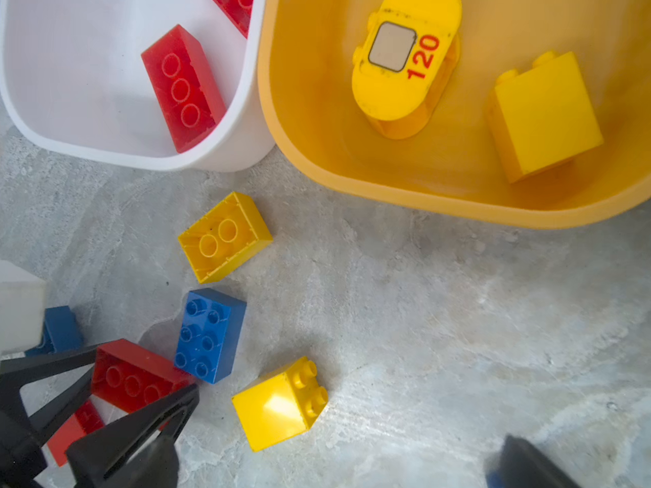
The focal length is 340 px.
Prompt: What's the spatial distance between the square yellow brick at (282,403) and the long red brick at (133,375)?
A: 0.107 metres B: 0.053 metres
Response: A: 0.107 metres

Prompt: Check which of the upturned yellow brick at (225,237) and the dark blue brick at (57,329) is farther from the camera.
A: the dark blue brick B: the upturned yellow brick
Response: A: the dark blue brick

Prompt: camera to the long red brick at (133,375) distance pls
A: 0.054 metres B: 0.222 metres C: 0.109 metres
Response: B: 0.222 metres

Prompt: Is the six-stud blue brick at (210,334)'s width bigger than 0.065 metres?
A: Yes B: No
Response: B: No

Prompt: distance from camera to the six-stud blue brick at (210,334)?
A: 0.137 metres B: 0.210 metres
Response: B: 0.210 metres

